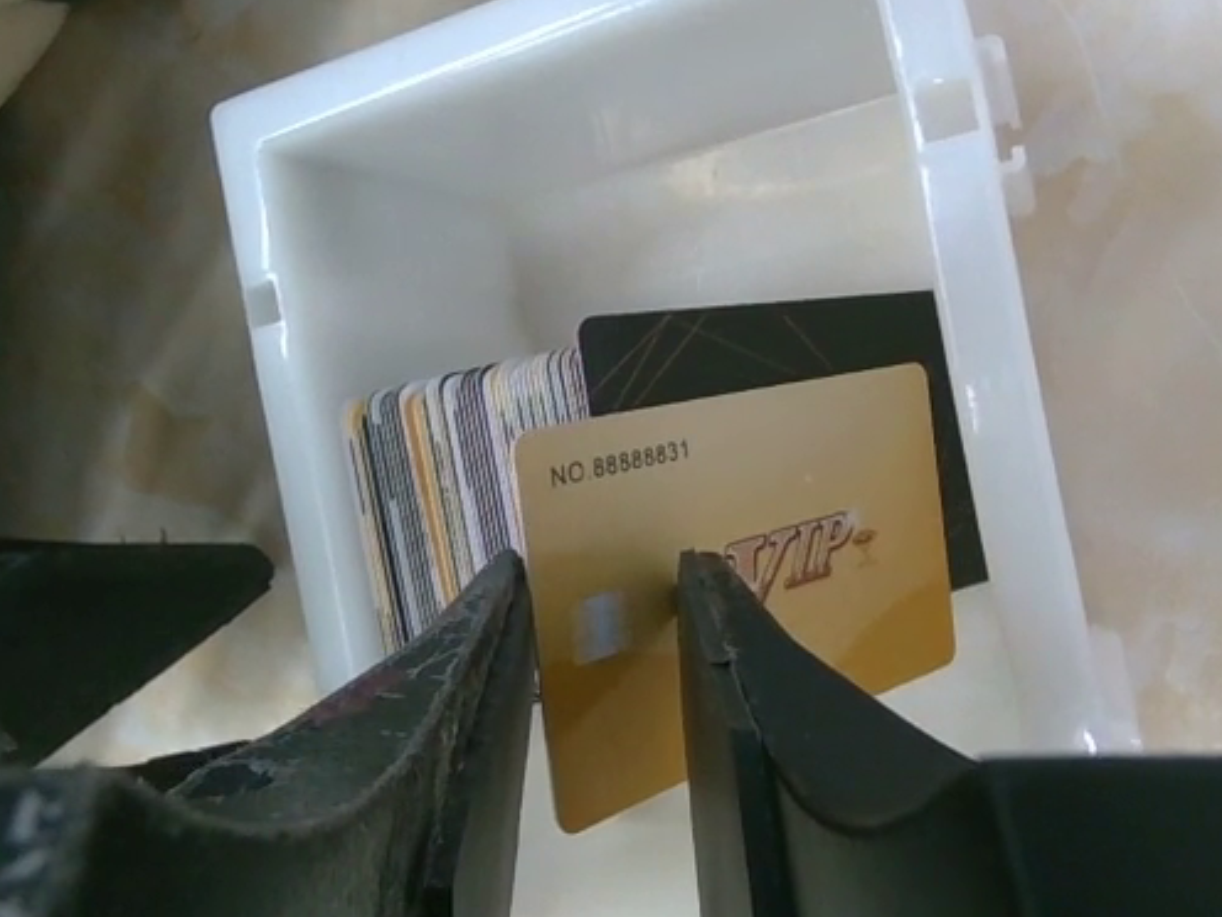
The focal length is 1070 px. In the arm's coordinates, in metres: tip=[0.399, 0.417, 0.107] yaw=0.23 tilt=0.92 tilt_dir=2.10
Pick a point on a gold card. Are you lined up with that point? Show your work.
Gold card: at (779, 476)
Spot straight below the gripper: (610, 568)
Offset right in the image ~ 0.021 m
Offset up in the image ~ 0.014 m
Image right, in the arm's axes = (cos(yaw), sin(yaw)) = (cos(0.23), sin(0.23)) = (0.974, 0.228)
Image up, in the arm's axes = (-sin(yaw), cos(yaw)) = (-0.228, 0.974)
Move = offset right * image right + offset up * image up = 0.021 * (0.974, 0.228) + 0.014 * (-0.228, 0.974) = (0.017, 0.018) m
Target = tip + move = (0.399, 0.417) + (0.017, 0.018) = (0.416, 0.435) m
Distance to move = sqrt(0.017**2 + 0.018**2) = 0.025 m
Lined up (within 0.02 m)? 0.025 >= 0.02, so no
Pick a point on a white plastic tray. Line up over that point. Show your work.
White plastic tray: at (686, 131)
Spot straight below the gripper: (610, 568)
Offset right in the image ~ -0.011 m, ignoring height (the point only appears right of the landing spot because of the viewpoint)
Offset up in the image ~ 0.079 m
Image right, in the arm's axes = (cos(yaw), sin(yaw)) = (cos(0.23), sin(0.23)) = (0.974, 0.228)
Image up, in the arm's axes = (-sin(yaw), cos(yaw)) = (-0.228, 0.974)
Move = offset right * image right + offset up * image up = -0.011 * (0.974, 0.228) + 0.079 * (-0.228, 0.974) = (-0.029, 0.074) m
Target = tip + move = (0.399, 0.417) + (-0.029, 0.074) = (0.370, 0.491) m
Distance to move = sqrt((-0.029)**2 + 0.074**2) = 0.079 m
Lined up already (within 0.02 m)? 0.079 >= 0.02, so no
